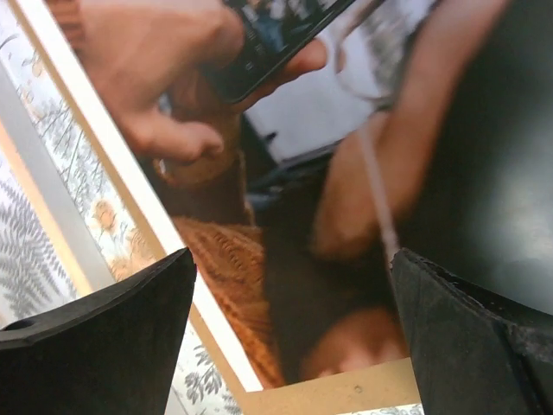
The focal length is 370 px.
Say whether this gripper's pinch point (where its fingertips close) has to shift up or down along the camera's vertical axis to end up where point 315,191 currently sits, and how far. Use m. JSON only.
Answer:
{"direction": "up", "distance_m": 0.028}

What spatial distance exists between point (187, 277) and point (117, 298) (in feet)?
0.15

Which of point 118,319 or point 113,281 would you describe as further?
point 113,281

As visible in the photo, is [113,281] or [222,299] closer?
[222,299]

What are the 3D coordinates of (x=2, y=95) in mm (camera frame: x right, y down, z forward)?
(-190, -77, 266)

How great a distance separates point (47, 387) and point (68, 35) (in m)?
0.23

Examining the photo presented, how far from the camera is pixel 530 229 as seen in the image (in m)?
0.16

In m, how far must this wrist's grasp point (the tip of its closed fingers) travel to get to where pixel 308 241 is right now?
0.06

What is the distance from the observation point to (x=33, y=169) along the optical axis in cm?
26.8

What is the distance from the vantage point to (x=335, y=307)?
20.9 cm

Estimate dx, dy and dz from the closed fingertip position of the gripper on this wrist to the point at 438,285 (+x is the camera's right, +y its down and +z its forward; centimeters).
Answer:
(3.8, 0.1, -5.0)

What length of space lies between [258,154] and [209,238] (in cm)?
6.4

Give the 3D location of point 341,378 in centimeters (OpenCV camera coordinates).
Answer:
(3.9, 10.3, 22.1)

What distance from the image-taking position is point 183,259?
0.447ft

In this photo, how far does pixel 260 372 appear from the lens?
24.6 centimetres

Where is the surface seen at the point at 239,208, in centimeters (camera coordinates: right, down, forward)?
(-2.1, 0.1, 21.7)

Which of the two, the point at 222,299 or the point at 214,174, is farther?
the point at 222,299

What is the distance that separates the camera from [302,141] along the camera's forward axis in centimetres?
18.9

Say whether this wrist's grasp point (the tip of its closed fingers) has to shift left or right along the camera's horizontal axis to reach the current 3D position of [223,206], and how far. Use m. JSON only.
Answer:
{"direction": "left", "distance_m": 0.037}

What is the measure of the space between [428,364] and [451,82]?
114 millimetres

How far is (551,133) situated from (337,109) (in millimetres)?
90

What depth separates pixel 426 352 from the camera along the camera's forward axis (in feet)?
0.36

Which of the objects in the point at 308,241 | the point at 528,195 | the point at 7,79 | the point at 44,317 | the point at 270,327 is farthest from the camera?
the point at 7,79

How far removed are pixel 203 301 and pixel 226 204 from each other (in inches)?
2.85

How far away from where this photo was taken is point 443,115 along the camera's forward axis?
0.16 meters

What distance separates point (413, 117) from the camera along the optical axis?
0.539ft

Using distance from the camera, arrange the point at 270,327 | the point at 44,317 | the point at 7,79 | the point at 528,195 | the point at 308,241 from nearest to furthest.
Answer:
the point at 44,317 → the point at 528,195 → the point at 308,241 → the point at 270,327 → the point at 7,79
